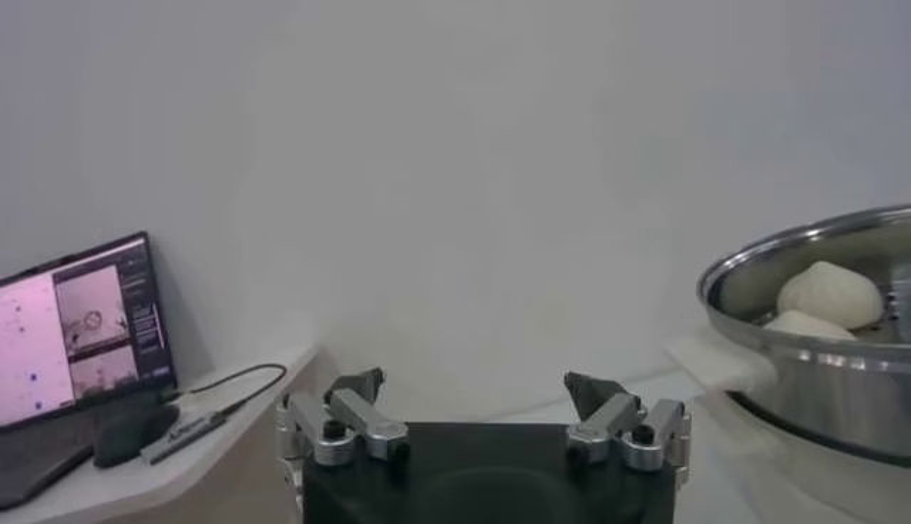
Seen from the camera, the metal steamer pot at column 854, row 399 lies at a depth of 266 mm.
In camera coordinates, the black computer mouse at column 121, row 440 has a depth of 501 mm.
